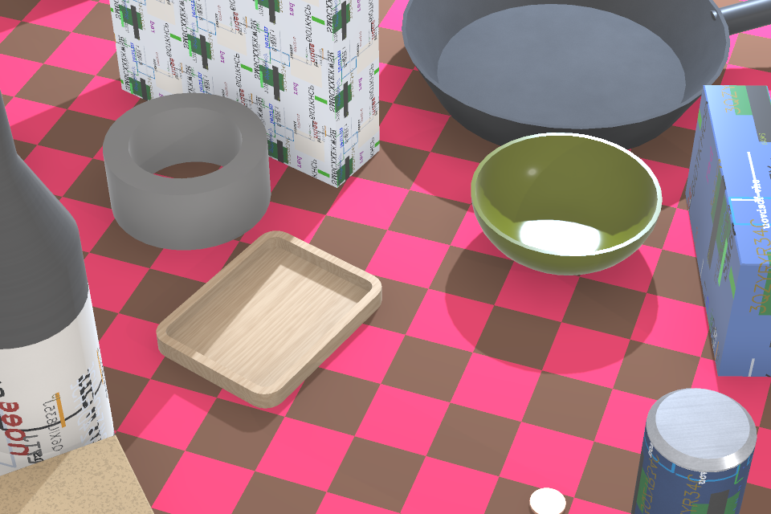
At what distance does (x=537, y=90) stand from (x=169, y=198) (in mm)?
307

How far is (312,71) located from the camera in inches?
41.33

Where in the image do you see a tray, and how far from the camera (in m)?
(269, 318), 1.007 m

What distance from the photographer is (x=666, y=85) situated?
1.185 metres

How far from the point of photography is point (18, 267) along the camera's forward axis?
757mm

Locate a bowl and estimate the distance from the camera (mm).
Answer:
(565, 202), 1086 mm

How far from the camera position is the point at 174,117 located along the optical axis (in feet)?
3.601

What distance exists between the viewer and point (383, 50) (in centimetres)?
122.6

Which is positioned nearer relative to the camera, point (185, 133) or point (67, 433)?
point (67, 433)

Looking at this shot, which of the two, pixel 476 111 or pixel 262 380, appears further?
pixel 476 111

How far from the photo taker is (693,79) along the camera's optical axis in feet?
3.861

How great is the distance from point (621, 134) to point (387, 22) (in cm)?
24.4

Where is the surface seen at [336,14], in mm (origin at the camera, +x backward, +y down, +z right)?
(-1011, -154, -31)

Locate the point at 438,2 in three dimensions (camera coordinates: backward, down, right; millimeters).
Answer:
(-1221, -195, 40)

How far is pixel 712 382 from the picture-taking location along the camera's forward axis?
970 millimetres

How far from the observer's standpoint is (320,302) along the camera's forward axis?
3.338 feet

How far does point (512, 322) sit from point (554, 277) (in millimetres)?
51

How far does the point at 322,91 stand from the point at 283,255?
0.366 feet

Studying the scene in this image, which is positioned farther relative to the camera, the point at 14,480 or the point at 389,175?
the point at 389,175
